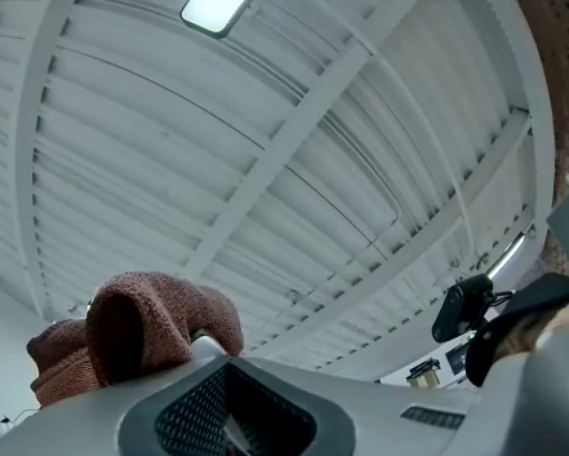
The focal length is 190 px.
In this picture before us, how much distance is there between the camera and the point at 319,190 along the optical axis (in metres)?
1.39

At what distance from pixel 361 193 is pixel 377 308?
1608mm

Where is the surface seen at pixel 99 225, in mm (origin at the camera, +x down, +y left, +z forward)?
(-72, 1481, 1155)

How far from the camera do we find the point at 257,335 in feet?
7.36

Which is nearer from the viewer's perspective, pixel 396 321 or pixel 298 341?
pixel 298 341

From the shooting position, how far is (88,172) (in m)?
0.94

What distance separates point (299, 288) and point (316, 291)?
0.19 meters

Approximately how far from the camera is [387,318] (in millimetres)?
2523

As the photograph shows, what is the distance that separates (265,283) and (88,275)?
1928 millimetres

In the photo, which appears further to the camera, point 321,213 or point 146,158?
point 321,213

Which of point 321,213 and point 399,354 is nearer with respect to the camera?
point 321,213

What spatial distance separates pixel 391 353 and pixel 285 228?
3.19 m

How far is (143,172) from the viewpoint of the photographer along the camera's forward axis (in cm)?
106.7

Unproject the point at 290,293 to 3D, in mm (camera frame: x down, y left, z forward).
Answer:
(645, -80, 1895)

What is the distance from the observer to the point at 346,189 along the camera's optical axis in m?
1.42

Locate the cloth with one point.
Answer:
[145, 326]

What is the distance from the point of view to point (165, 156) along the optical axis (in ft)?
3.48

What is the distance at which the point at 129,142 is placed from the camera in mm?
954
